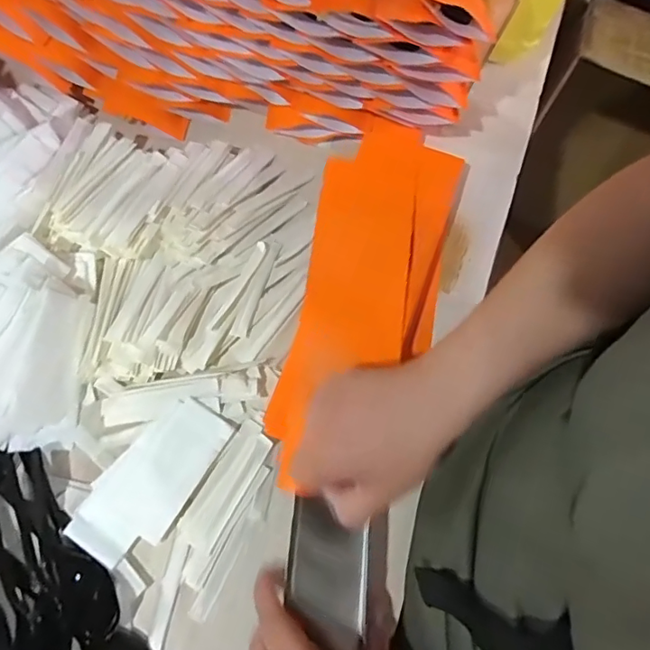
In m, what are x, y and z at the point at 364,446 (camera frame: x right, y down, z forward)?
(0.024, 0.073, 0.322)

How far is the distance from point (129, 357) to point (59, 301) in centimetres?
6.8

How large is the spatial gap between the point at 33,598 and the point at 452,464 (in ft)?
0.994

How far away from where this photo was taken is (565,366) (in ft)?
1.073

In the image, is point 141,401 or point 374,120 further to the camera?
point 374,120

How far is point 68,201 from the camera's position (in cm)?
40.6

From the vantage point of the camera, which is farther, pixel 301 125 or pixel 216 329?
pixel 301 125

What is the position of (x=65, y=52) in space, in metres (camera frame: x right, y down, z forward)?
(-0.237, -0.248, 0.443)

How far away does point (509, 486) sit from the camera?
0.325 m

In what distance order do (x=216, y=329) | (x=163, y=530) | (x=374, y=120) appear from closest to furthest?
1. (x=163, y=530)
2. (x=216, y=329)
3. (x=374, y=120)

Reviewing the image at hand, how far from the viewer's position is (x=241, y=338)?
0.419 m

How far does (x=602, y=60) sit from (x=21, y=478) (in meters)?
0.807

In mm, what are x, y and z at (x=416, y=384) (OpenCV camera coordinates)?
(57, 36, 326)

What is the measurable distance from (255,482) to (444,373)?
6.63 inches

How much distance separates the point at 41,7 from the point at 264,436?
16.37 inches

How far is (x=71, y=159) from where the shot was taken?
0.423 metres

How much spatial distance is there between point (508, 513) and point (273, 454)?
170 mm

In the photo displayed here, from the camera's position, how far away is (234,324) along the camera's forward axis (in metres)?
0.421

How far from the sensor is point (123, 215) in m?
0.414

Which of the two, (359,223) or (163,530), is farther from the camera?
(359,223)

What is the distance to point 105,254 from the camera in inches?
16.61

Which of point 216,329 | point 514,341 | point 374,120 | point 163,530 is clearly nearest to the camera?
point 514,341

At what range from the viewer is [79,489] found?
1.272 feet
